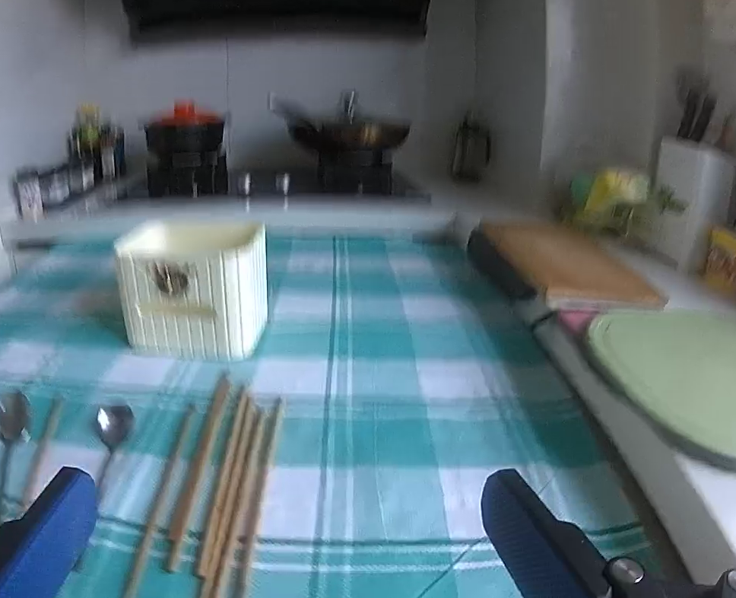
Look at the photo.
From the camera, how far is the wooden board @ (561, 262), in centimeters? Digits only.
66.1
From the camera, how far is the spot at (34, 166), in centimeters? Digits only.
95.9
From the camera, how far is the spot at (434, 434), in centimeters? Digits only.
42.1
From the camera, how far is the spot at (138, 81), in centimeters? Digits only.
124.1
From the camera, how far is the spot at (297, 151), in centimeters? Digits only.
140.6
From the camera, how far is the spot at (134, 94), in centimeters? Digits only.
125.8
